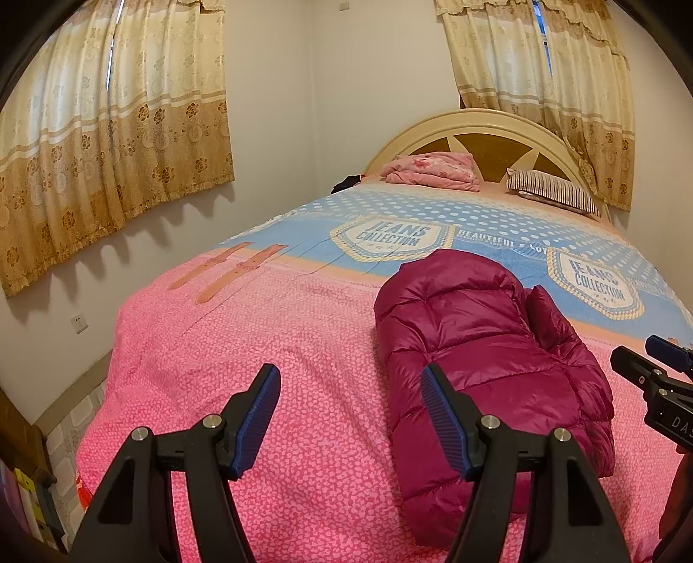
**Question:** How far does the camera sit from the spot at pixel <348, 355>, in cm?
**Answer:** 32.4 cm.

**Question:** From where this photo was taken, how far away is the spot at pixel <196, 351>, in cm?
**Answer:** 33.4 cm.

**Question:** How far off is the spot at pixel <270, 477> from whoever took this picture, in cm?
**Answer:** 19.7 cm.

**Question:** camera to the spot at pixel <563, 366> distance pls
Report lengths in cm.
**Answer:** 17.6 cm.

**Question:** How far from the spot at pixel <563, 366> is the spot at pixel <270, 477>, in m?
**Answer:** 0.287 m.

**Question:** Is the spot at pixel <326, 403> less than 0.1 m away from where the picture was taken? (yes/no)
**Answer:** No.

